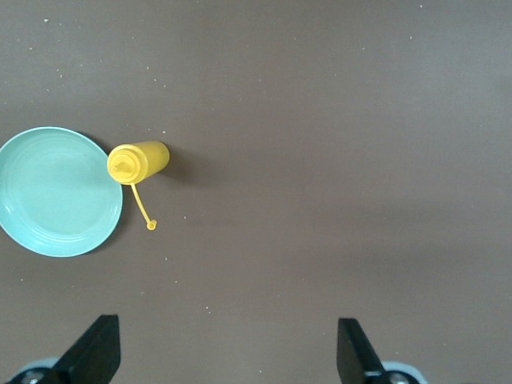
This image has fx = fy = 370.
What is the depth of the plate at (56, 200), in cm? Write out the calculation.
Real span ~ 19.8 cm
Opposite edges: (25, 130), (81, 253)
Span in pixels = sqrt((81 - 25)**2 + (253 - 130)**2) = 135 px
Distance from the camera = focal length * real span / span in pixels = 370 * 19.8 / 135 = 54.3 cm
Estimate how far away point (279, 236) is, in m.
0.599
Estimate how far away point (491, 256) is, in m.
0.619
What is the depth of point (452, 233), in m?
0.609
